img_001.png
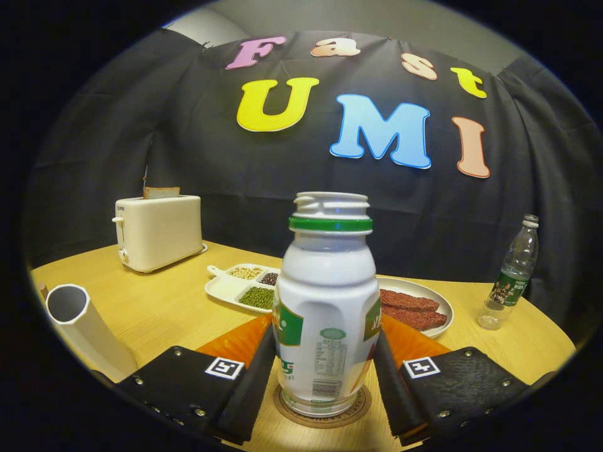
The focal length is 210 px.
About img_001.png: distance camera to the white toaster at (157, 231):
0.34 metres.
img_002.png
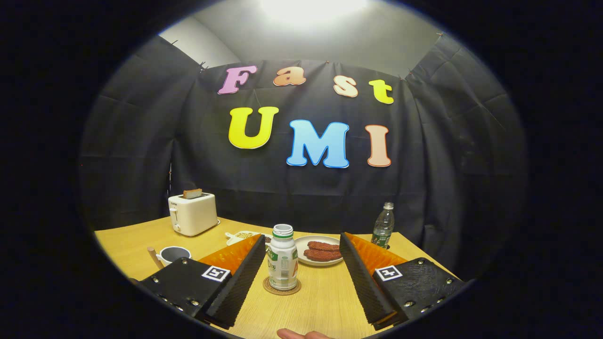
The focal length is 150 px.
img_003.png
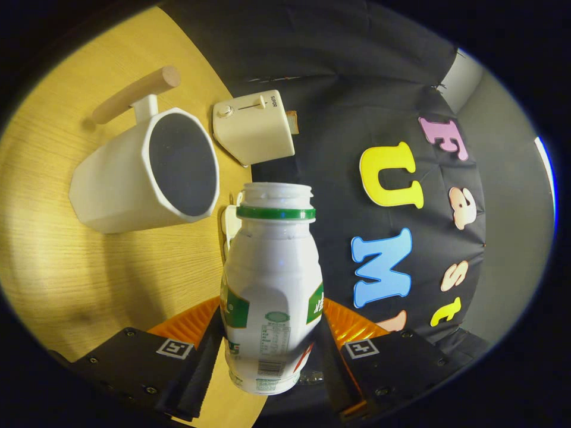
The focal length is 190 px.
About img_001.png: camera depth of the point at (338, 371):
0.08 metres.
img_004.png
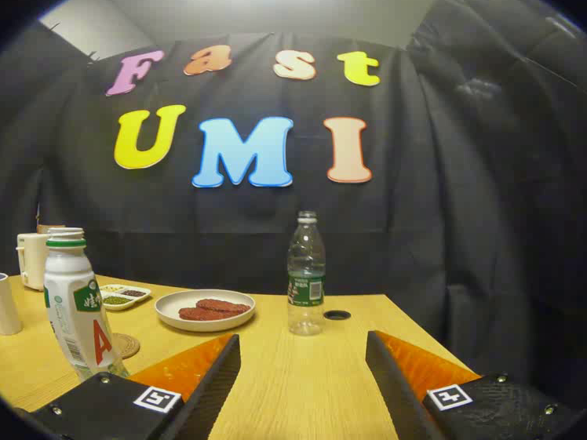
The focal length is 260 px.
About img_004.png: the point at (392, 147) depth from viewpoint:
0.85 metres.
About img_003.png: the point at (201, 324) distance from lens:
0.09 metres.
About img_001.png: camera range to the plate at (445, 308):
0.25 metres.
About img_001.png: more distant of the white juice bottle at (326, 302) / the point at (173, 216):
The point at (173, 216).
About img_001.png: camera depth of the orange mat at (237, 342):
0.09 metres.
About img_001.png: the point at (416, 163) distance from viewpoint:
0.54 metres.
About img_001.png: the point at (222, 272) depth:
0.36 metres.
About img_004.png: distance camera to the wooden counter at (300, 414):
0.19 metres.
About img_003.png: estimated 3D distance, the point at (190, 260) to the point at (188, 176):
0.16 metres.
